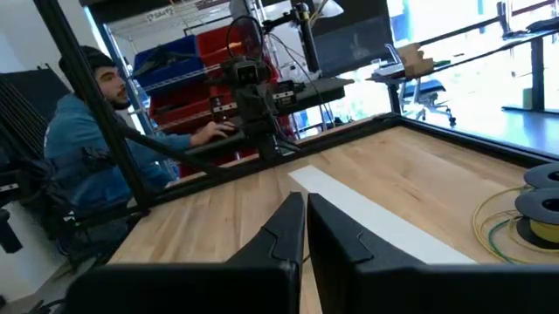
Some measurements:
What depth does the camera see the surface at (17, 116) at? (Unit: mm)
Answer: 2140 mm.
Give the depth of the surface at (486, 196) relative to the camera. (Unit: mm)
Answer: 391 mm.
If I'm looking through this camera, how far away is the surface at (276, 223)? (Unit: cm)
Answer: 7.6 cm.
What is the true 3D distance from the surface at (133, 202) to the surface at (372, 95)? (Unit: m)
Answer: 2.735 m.
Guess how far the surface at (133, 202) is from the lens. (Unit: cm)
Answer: 78.5 cm.
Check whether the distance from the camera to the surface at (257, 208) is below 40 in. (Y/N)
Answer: Y.
